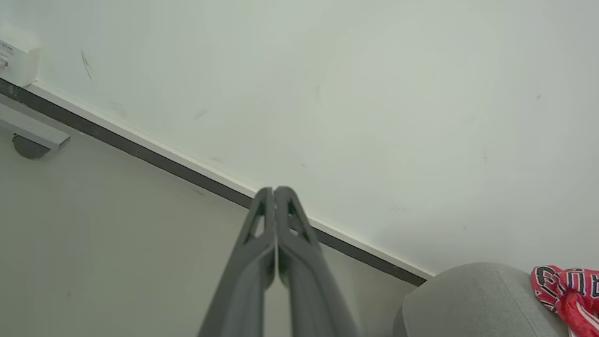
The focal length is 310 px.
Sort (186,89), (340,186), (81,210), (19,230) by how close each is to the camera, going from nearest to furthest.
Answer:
(19,230)
(81,210)
(186,89)
(340,186)

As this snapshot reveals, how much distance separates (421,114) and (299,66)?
29.0 centimetres

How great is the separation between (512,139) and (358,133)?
0.348 m

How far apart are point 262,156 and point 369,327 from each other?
1.639 feet

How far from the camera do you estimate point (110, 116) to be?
0.682 meters

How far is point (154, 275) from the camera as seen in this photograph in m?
0.557

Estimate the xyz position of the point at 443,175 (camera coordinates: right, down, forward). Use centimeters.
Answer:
(35.0, 1.6, 77.9)

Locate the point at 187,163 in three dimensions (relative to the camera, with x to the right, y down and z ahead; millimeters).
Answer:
(-282, -12, 748)

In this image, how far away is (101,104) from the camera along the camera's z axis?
2.187 feet

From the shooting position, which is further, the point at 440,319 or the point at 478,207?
the point at 478,207

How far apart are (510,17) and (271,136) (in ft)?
1.694

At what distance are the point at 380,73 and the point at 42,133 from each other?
68.6 cm

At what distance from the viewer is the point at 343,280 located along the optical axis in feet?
2.748

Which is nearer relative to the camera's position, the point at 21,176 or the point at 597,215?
the point at 21,176

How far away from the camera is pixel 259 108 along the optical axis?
0.681 metres

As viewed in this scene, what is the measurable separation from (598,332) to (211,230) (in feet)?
2.351

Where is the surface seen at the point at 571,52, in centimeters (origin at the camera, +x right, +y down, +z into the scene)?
(53.0, -22.6, 62.3)

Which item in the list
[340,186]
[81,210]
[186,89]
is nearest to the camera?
[81,210]

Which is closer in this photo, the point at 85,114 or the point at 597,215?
the point at 85,114

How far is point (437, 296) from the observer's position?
651 millimetres

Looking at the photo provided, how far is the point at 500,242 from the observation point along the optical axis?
904 millimetres

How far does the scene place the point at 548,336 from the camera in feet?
1.645

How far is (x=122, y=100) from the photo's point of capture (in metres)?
0.663
